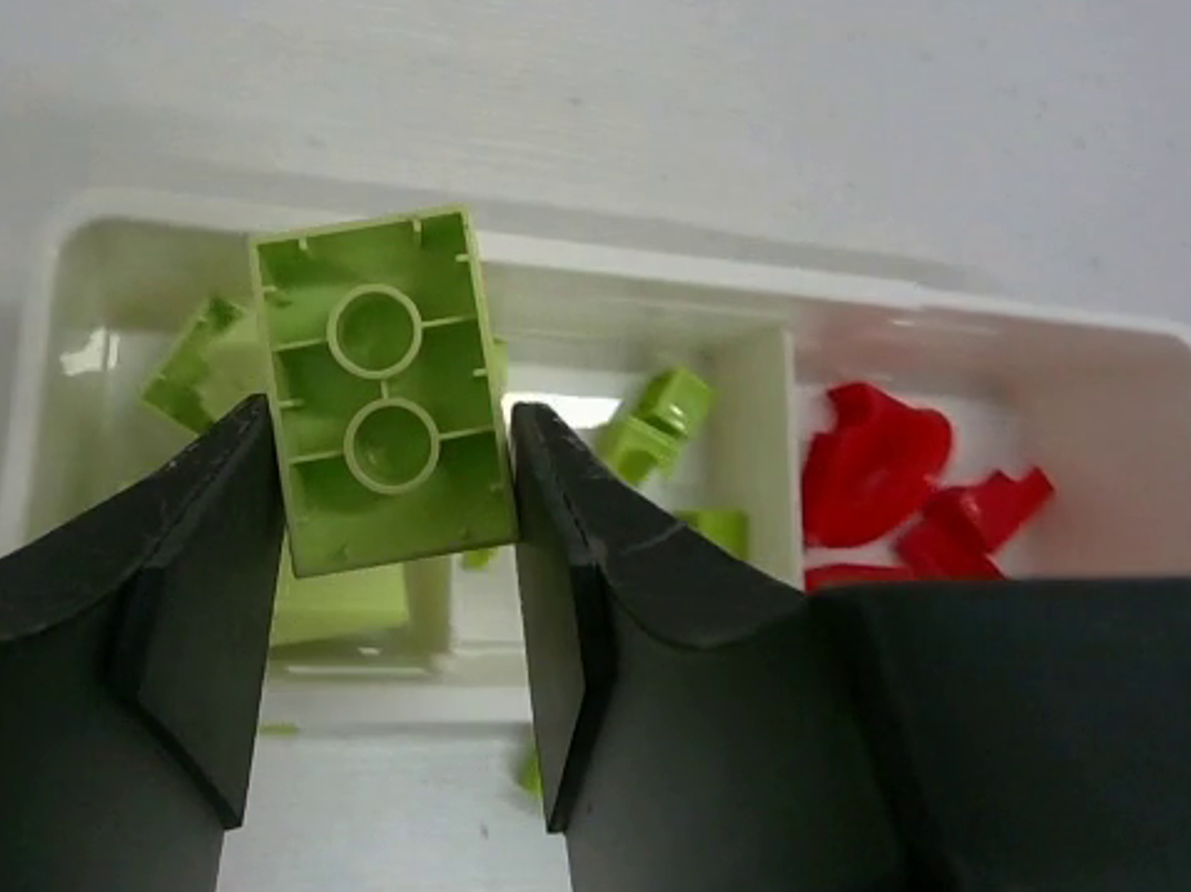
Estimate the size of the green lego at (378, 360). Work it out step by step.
Physical size ~ 4.6 cm
Edges: (360, 226), (406, 559)
Size in the image = sqrt((406 - 360)**2 + (559 - 226)**2) = 336 px
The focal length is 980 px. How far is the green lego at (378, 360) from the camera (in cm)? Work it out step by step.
Distance from the camera = focal length * physical size / size in the image = 980 * 4.6 / 336 = 13.4 cm
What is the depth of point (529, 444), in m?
0.124
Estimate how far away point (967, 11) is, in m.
0.345
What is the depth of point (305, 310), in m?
0.137
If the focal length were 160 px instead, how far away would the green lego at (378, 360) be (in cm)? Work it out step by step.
Distance from the camera = focal length * physical size / size in the image = 160 * 4.6 / 336 = 2.2 cm
